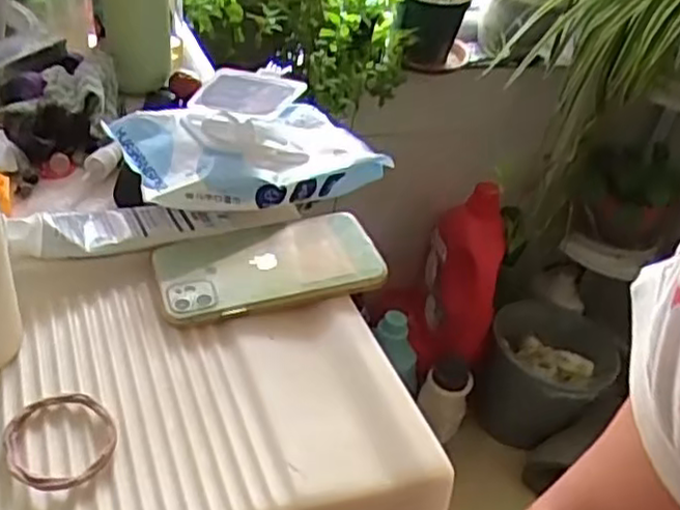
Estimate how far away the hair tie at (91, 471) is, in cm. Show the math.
Edges: (3, 442), (117, 442)
True size ≈ 6.0 cm
Apparent size = 117 - 3 = 114 px
Focal length ≈ 720 px
Depth = focal length * true size / apparent size = 720 * 6.0 / 114 = 37.9 cm
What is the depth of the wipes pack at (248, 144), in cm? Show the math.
Edges: (141, 193), (391, 158)
True size ≈ 19.4 cm
Apparent size = sqrt((391 - 141)^2 + (193 - 158)^2) = 252 px
Depth = focal length * true size / apparent size = 720 * 19.4 / 252 = 55.4 cm
